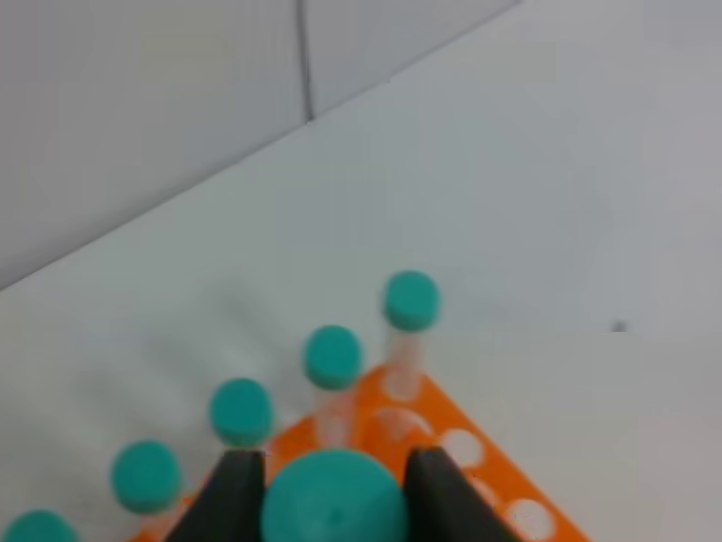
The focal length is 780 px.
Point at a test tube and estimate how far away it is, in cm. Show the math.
Pixel: (331, 520)
Edges: (261, 535), (407, 535)
Span in pixels = 407 - 261 = 146 px
Actual span ≈ 1.9 cm
Depth = focal length · actual span / span in pixels = 780 · 1.9 / 146 = 10.2 cm
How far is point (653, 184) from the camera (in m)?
0.46
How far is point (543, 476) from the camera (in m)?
0.36
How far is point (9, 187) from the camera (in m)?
0.39
